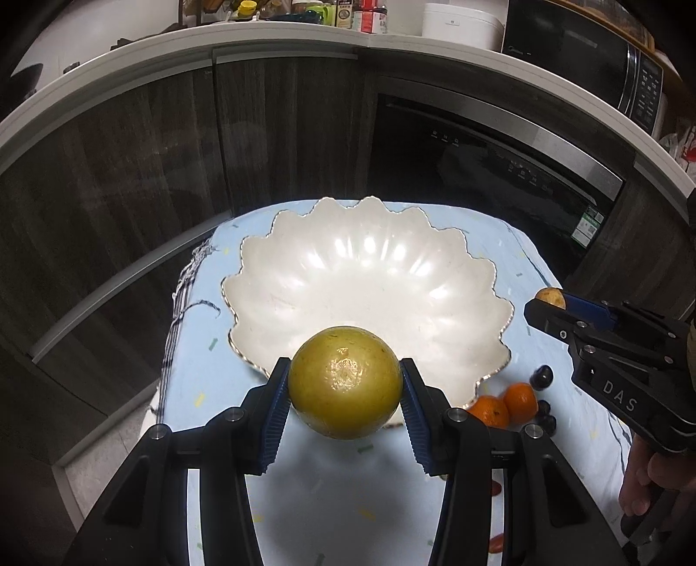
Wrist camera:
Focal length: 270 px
<question>Please determine whether the large yellow-green citrus at (345, 382) is closer to the camera than the point at (130, 376).
a) Yes
b) No</question>
<answer>a</answer>
<question>Which one is closer up, the white scalloped bowl at (366, 279) or the built-in appliance at (500, 174)?
a) the built-in appliance
b) the white scalloped bowl</question>
<answer>b</answer>
<question>Find the distance between the point at (168, 144) and the camera.
a) 586 millimetres
b) 321 millimetres</question>
<answer>b</answer>
<question>Which has the lower depth value, the point at (149, 454) or the point at (286, 99)?
a) the point at (149, 454)
b) the point at (286, 99)</question>
<answer>a</answer>
<question>What is the depth value of the point at (293, 76)?
a) 398 millimetres
b) 691 millimetres
c) 1201 millimetres</question>
<answer>a</answer>
<question>Would the point at (299, 482) be more than 70 millimetres from the camera in this shot?
a) Yes
b) No</question>
<answer>a</answer>
<question>Under 100 millimetres from the camera, the point at (346, 464)?
a) No
b) Yes</question>
<answer>a</answer>
